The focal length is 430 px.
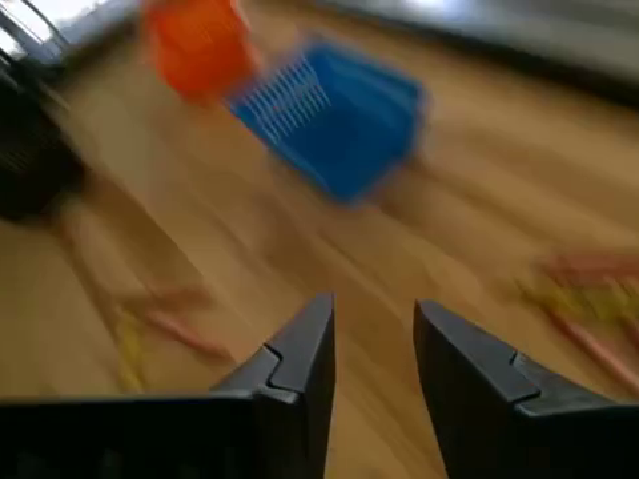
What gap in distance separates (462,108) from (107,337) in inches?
14.01

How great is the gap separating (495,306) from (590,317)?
54mm

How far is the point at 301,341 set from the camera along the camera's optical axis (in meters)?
0.08

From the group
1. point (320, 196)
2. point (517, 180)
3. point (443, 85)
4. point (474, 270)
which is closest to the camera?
point (474, 270)

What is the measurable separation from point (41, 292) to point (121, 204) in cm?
10.7

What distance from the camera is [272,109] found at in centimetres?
40.3

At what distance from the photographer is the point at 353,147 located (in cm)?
38.3

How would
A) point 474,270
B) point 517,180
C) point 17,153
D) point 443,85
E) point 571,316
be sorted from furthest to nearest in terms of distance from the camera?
point 17,153
point 443,85
point 517,180
point 474,270
point 571,316

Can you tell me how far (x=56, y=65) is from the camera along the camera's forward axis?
2.049 ft

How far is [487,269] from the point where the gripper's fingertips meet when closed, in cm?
20.4

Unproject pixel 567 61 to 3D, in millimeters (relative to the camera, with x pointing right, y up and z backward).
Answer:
(207, 148, -346)

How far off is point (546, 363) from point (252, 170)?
0.29 m

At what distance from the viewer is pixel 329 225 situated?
35.0cm

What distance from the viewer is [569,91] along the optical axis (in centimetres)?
34.6

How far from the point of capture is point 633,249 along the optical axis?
262 millimetres

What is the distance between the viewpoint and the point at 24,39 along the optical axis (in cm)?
65.4

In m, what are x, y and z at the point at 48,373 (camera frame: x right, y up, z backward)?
(-0.217, -0.107, -0.357)

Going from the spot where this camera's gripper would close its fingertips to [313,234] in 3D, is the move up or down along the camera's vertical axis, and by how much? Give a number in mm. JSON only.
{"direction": "up", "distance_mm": 22}

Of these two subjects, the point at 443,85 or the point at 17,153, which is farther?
the point at 17,153

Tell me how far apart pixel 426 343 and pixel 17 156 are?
49.9cm

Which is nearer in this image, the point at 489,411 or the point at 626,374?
the point at 489,411

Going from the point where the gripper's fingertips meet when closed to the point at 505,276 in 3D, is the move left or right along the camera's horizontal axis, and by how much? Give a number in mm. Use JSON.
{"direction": "right", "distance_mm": 107}

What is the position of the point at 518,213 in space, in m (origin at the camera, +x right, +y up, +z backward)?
(0.144, 0.019, -0.302)

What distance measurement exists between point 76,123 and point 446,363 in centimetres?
60.1

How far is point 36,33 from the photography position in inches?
26.18

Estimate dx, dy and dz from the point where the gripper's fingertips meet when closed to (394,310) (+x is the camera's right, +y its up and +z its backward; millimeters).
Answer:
(35, -30, -185)
